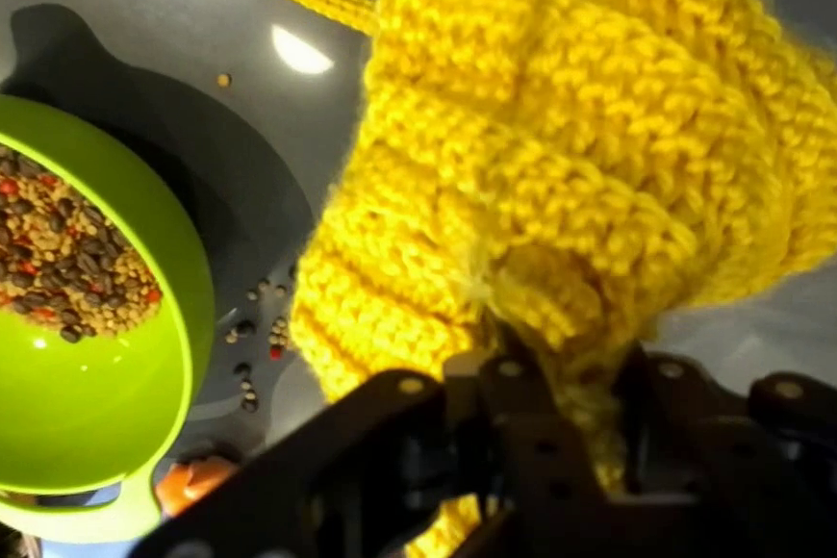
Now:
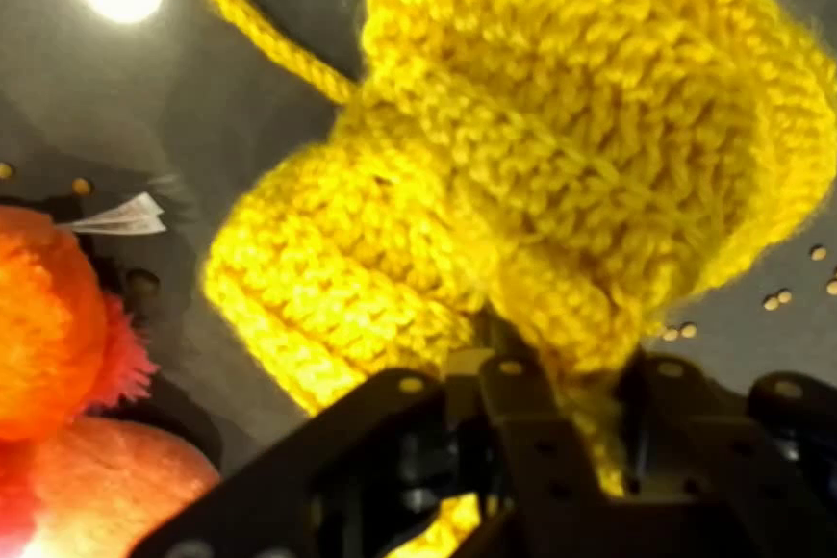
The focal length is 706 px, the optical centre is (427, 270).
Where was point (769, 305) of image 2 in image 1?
hidden
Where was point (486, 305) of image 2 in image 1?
moved
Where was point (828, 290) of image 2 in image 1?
hidden
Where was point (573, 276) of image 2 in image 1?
moved
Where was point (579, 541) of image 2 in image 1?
on the gripper
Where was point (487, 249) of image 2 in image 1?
moved
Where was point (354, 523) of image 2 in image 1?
on the gripper
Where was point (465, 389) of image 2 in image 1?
on the gripper
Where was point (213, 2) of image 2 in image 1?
hidden
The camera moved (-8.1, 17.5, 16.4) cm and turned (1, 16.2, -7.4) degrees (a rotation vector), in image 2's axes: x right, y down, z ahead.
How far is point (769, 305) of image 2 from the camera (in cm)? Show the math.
In image 1: hidden, so can't triangulate
Depth by eye ≈ 28.7 cm
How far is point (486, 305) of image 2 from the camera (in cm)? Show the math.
In image 1: it moved, so can't triangulate
Depth by eye ≈ 14.3 cm
